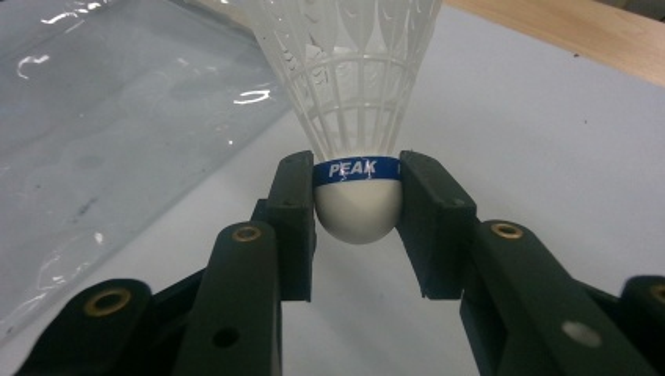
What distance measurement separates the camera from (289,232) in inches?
3.05

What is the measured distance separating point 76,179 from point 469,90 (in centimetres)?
23.7

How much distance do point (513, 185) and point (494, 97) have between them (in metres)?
0.06

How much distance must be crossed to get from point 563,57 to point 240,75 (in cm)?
20.9

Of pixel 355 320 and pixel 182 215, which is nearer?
pixel 355 320

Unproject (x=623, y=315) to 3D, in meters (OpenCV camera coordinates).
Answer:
(0.053, 0.023, 0.061)

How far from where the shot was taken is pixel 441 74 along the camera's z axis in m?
0.22

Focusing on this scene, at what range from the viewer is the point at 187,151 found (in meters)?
0.20

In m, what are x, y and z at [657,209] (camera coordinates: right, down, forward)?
(0.158, 0.010, 0.164)

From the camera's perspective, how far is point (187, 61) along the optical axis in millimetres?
235

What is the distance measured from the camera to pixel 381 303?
0.15m

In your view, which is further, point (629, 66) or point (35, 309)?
point (629, 66)

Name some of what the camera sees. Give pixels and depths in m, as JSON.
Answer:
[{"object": "white shuttlecock", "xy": [356, 118], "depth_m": 0.100}]

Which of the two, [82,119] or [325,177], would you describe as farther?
[82,119]

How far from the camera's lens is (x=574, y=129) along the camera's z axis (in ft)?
0.62

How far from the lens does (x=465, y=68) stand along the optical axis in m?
0.22

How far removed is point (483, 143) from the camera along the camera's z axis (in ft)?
0.62

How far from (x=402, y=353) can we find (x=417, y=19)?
0.12 m
